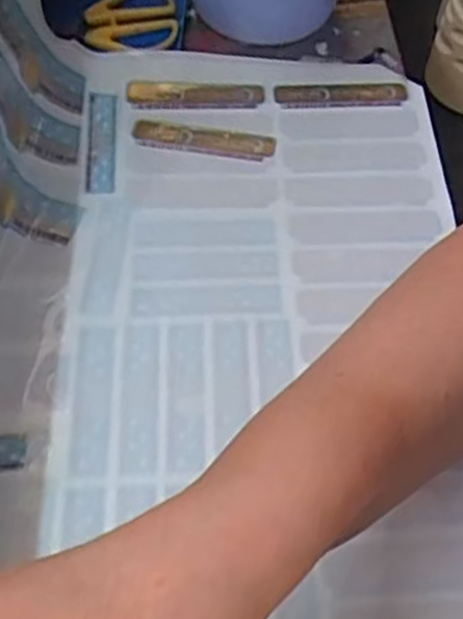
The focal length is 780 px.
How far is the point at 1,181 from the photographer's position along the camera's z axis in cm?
45.0

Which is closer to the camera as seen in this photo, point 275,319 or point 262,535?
point 262,535

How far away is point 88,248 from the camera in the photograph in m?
0.459

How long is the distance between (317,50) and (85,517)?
0.358 m

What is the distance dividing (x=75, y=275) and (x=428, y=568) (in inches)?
9.62

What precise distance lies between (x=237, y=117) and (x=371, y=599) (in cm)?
31.4

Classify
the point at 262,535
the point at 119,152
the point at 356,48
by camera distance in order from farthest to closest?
the point at 356,48
the point at 119,152
the point at 262,535

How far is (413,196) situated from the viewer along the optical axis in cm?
48.3

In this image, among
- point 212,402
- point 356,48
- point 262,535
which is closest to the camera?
point 262,535

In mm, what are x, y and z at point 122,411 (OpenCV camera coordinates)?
(-56, 52, 404)

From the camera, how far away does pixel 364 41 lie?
0.564 meters

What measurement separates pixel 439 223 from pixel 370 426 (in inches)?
10.04

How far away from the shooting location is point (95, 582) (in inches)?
8.01

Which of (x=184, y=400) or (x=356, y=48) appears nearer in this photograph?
(x=184, y=400)

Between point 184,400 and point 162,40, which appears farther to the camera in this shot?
point 162,40

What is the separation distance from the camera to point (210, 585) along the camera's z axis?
202 mm

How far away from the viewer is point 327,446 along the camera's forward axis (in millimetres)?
240

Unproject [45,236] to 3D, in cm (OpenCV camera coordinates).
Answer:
(-10.9, -4.3, 46.3)

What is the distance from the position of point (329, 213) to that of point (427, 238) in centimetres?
6.2

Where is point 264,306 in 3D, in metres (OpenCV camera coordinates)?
(0.019, -0.002, 0.436)

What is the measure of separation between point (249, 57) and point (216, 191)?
115 millimetres

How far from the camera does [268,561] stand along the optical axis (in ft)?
0.696

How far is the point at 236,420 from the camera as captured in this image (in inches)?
15.74
